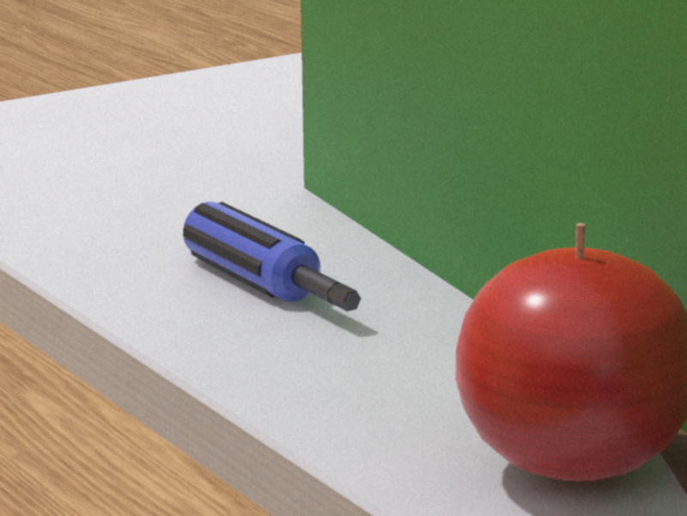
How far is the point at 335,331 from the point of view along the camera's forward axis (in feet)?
2.382

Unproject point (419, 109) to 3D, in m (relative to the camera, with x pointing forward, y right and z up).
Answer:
(0.773, 0.029, 0.056)

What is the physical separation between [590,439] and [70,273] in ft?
0.919

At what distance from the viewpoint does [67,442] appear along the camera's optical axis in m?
2.606

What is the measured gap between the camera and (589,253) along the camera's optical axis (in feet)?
1.951

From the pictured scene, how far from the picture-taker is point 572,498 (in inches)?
23.53

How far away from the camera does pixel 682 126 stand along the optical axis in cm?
61.1

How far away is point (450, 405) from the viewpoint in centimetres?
66.3

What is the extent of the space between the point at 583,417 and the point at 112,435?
6.878ft

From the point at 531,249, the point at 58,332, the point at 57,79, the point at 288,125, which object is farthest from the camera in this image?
the point at 57,79

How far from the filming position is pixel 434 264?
781 mm

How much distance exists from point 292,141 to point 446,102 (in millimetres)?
215

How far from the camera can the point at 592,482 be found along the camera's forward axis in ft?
1.994

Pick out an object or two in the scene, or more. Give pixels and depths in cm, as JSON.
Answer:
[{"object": "screwdriver", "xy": [261, 255], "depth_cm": 75.0}]

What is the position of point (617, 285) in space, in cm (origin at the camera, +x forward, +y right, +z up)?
(57.8, 7.8, -0.8)

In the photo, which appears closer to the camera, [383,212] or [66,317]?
[66,317]

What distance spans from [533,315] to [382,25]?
0.245 meters

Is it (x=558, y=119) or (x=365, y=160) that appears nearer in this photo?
(x=558, y=119)
